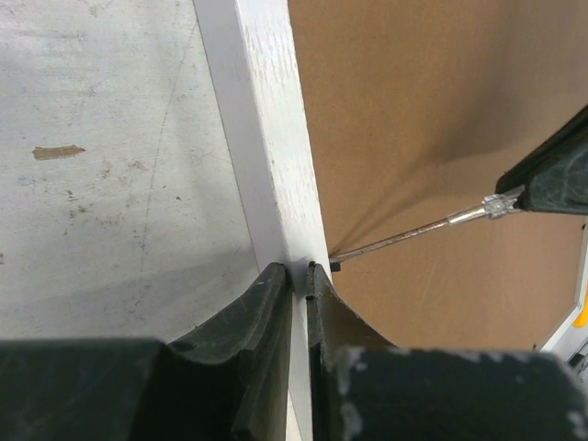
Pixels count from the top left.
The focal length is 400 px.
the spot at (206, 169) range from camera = 14.3 centimeters.
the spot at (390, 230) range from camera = 19.1 centimeters.
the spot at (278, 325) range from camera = 10.4 centimeters.
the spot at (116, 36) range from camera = 11.7 centimeters.
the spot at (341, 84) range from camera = 15.5 centimeters.
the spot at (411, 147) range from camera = 18.8 centimeters.
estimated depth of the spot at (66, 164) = 11.7 centimeters.
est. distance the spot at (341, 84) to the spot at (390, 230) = 7.3 centimeters.
